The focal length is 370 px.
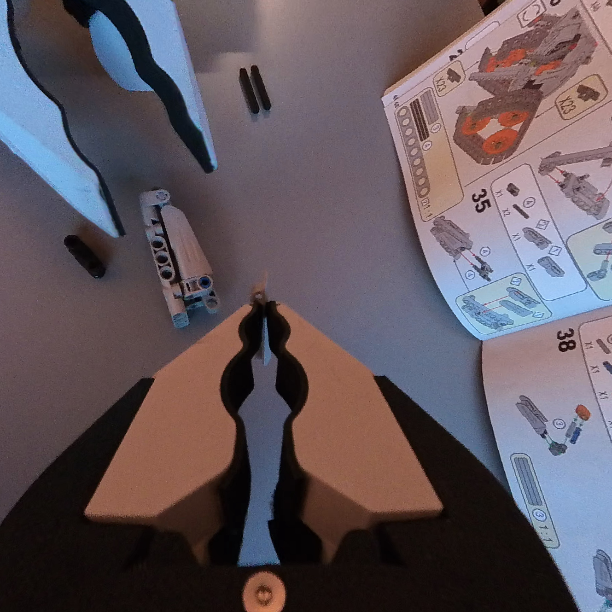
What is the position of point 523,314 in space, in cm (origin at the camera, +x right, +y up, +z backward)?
(11.3, -0.6, -20.9)

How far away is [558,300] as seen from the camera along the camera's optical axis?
0.198 metres

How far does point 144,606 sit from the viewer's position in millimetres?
44

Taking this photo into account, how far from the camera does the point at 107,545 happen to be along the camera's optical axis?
53mm

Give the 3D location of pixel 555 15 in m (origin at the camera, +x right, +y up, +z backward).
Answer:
(0.125, 0.146, -0.219)

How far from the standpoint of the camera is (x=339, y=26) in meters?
0.288

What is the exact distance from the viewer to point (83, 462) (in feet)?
0.219

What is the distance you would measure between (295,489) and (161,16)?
0.600ft

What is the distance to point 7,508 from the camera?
0.138 metres

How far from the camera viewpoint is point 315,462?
0.234 feet

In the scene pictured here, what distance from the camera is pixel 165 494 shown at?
0.203 feet

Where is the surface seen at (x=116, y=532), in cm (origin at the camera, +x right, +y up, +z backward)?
(-3.2, -3.8, -5.6)

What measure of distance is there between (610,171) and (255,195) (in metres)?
0.166

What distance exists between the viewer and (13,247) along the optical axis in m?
0.173
